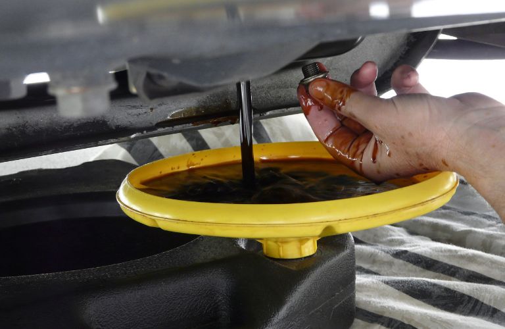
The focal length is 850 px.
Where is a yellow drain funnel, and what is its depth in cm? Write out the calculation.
Pixel: (279, 218)
Edges: (119, 202), (445, 202)
Size in the image = 445 - 119 = 326 px
Real size ≈ 27.5 cm
Depth = focal length × real size / size in the image = 850 × 27.5 / 326 = 71.7 cm
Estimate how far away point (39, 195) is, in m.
0.963
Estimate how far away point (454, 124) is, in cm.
76.6
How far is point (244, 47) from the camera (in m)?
0.516
